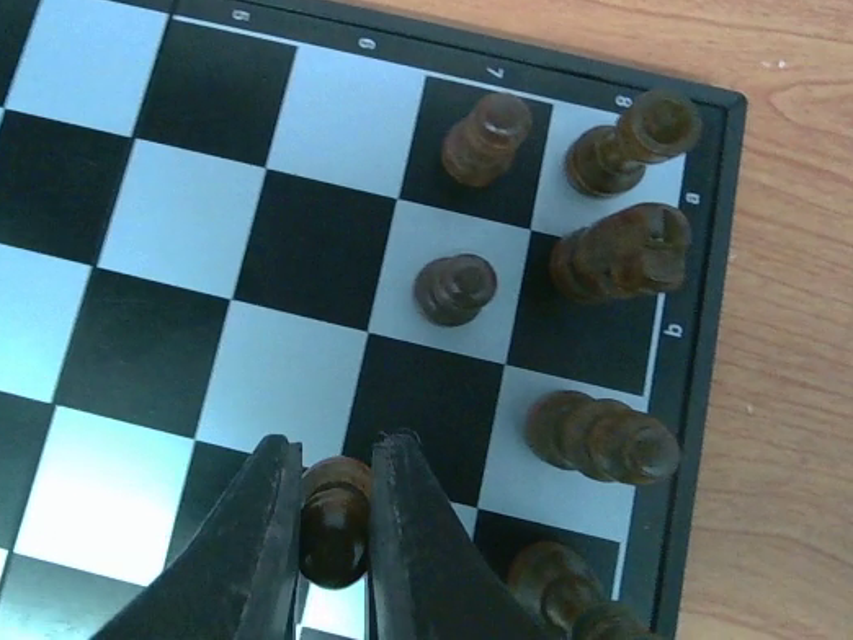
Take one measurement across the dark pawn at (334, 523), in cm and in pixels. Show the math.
True size ≈ 1.8 cm
Edge pixels: (332, 588), (338, 458)
Apparent size = √((338 − 332)² + (588 − 458)²) = 130 px
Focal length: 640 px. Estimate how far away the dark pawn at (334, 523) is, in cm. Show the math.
Distance from the camera = focal length × true size ÷ apparent size = 640 × 1.8 ÷ 130 = 8.9 cm
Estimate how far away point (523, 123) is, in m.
0.125
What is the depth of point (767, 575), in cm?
15.2
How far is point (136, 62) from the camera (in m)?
0.154
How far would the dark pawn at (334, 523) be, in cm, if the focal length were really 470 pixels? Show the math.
Distance from the camera = focal length × true size ÷ apparent size = 470 × 1.8 ÷ 130 = 6.5 cm
